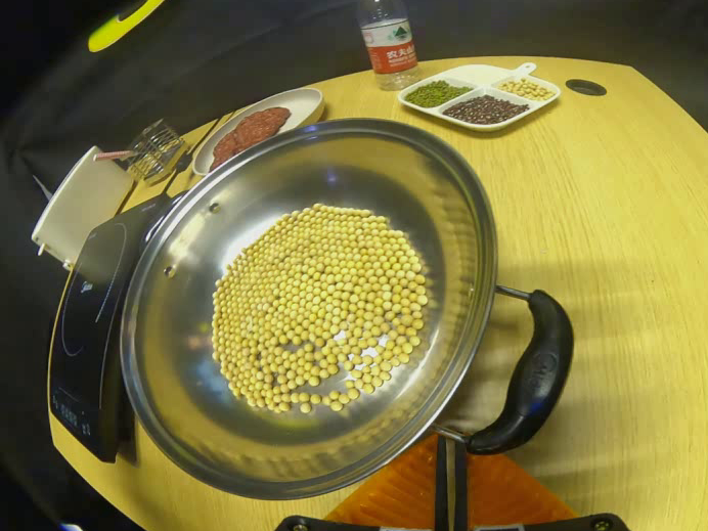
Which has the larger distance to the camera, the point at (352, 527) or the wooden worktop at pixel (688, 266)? the wooden worktop at pixel (688, 266)
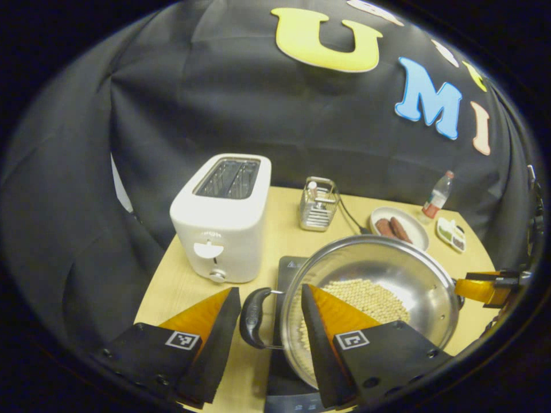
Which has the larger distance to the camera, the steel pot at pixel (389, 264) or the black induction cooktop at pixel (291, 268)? the black induction cooktop
